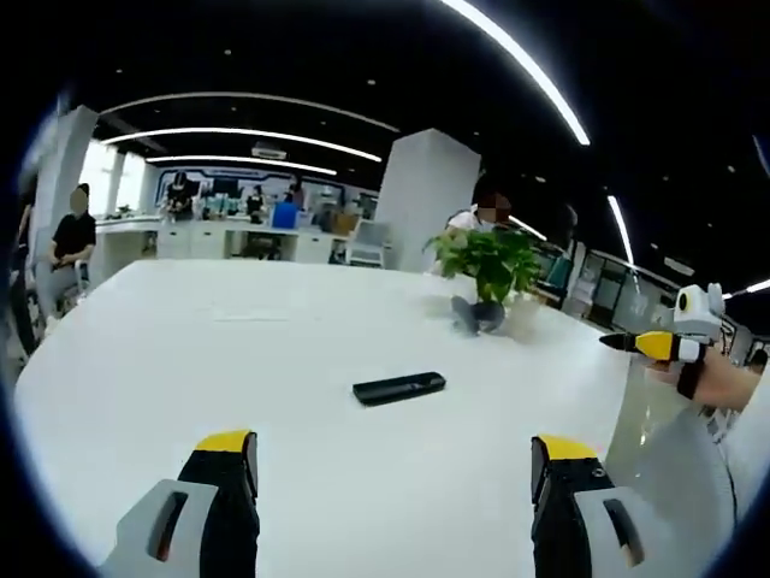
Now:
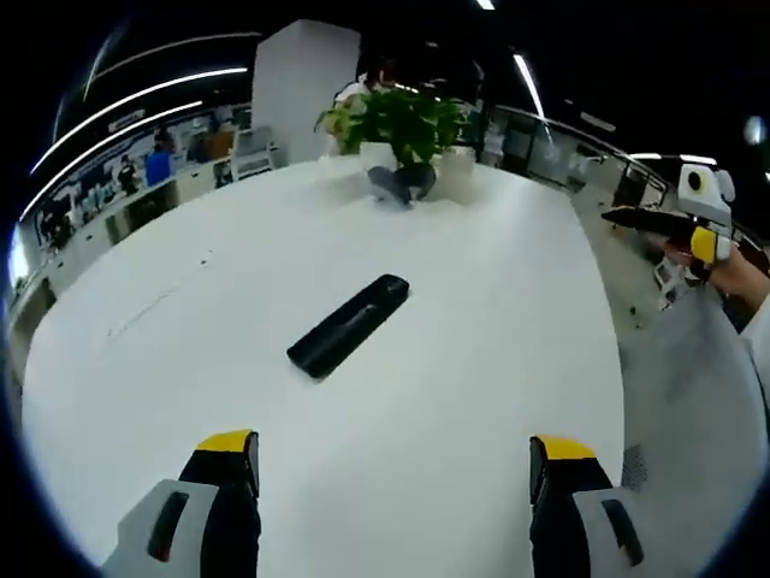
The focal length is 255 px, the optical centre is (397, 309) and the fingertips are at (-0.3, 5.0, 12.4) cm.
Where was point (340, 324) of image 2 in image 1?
[393, 385]
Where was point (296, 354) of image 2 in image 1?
[358, 389]
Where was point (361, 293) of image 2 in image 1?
[413, 375]
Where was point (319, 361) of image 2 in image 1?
[373, 399]
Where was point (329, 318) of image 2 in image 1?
[388, 380]
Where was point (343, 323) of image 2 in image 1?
[395, 385]
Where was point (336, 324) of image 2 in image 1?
[391, 384]
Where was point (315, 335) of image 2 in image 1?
[375, 384]
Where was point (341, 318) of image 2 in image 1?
[395, 382]
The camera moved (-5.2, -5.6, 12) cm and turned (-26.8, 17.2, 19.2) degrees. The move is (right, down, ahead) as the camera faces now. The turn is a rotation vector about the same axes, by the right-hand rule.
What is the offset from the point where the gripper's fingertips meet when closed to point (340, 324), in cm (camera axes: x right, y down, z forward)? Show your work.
Same point in image 1: (393, 385)
Lens distortion: too large to triangulate
Depth ≈ 23.4 cm
Right of the camera = (x − centre x) × depth ÷ focal length = (340 − 397) × 23.4 ÷ 255 = -5.2 cm
Down from the camera = (y − centre y) × depth ÷ focal length = (324 − 309) × 23.4 ÷ 255 = 1.4 cm
Offset = (right, down, depth) − fingertips = (-5.2, 1.4, 23.4) − (-0.3, 5.0, 12.4) = (-4.9, -3.6, 11.0) cm
Would the fingertips close on that exact spot? no
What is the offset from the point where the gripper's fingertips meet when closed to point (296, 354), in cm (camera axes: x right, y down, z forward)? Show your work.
Same point in image 1: (358, 389)
Lens distortion: small
With the camera's turn undone = (358, 389) rotated by (26.8, -17.2, -19.2) degrees = (288, 292)
Disparity in y = 292 − 354 = -62 px
Pixels from centre = 292 − 309 = -17 px
Depth = (focal length × move down − pixels from centre × move ahead) ÷ disparity = (255 × (-5.6) − (-17) × 12) ÷ (-62) = (-1428 − (-204)) ÷ (-62) = -1224 ÷ (-62) = 19.7 cm
Right of the camera ≈ -8.4 cm
Down from the camera ≈ 3.7 cm
Offset = (right, down, depth) − fingertips = (-8.4, 3.7, 19.7) − (-0.3, 5.0, 12.4) = (-8.1, -1.3, 7.3) cm
Would the fingertips close on that exact spot? no
